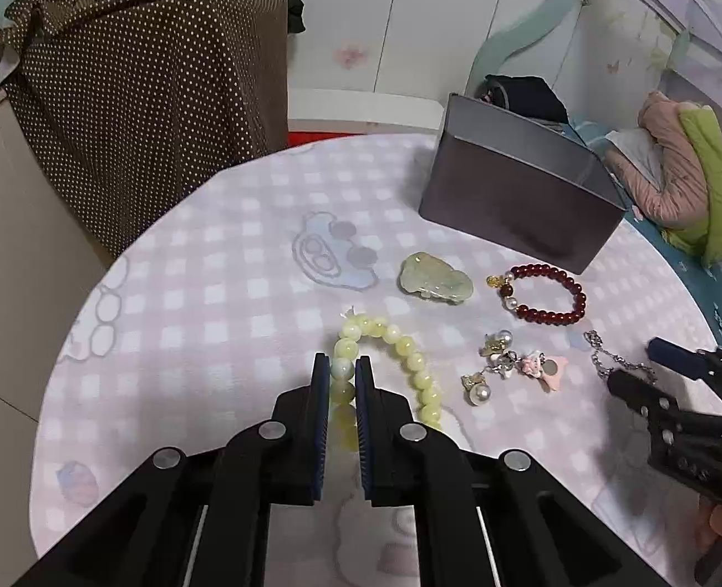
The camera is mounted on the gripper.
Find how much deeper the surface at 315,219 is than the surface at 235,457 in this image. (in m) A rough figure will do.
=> 0.15 metres
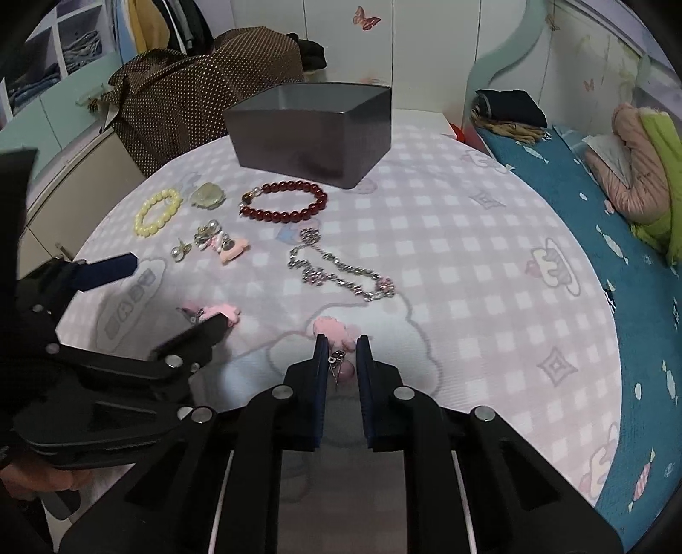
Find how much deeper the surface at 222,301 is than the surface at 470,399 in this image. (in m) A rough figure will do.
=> 0.05 metres
